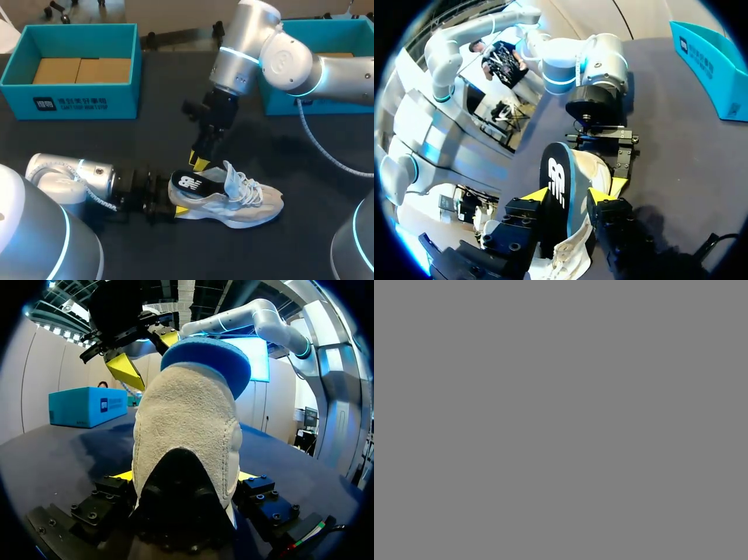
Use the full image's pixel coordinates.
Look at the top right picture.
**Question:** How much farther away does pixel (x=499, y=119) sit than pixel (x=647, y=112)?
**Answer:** 66.5 inches

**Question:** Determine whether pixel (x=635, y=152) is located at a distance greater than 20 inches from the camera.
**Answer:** No

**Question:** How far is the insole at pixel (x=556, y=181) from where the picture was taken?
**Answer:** 5.4 inches

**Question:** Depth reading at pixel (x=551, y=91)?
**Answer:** 13.5 inches

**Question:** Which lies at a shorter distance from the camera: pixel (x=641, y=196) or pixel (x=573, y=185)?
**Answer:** Pixel (x=573, y=185)

